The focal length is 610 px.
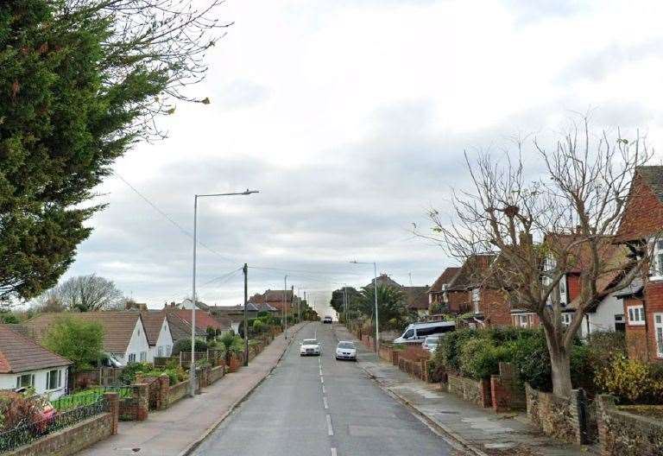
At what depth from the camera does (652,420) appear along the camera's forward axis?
10.9 metres

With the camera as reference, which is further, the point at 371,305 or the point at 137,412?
the point at 371,305

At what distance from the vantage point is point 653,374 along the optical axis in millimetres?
17812

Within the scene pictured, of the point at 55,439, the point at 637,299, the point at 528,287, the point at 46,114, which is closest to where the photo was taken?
the point at 46,114

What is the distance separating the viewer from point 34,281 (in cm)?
864

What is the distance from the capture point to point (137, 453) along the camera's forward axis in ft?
47.6

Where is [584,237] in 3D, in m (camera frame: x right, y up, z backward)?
(5.75, -0.23, -13.84)

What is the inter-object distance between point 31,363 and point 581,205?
28.4m

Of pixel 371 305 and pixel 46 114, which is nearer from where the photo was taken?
pixel 46 114

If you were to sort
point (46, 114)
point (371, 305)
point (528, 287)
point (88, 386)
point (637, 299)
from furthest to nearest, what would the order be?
point (371, 305), point (88, 386), point (637, 299), point (528, 287), point (46, 114)

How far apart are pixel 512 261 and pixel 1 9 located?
12292 millimetres

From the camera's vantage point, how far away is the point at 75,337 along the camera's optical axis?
125 feet

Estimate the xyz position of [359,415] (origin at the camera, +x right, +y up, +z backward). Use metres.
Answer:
(0.97, -6.47, -21.02)

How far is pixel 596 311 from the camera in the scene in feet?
112

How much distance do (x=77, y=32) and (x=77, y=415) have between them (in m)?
10.5

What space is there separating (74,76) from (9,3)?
113cm

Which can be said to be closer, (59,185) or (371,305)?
(59,185)

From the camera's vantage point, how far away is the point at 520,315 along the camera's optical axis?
45.8 m

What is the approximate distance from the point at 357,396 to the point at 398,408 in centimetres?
411

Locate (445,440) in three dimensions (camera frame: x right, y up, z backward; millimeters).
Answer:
(3084, -5757, -16562)

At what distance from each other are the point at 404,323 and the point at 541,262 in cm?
5836

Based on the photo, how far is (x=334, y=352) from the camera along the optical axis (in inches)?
2418

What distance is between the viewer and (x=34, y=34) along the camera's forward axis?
757 centimetres
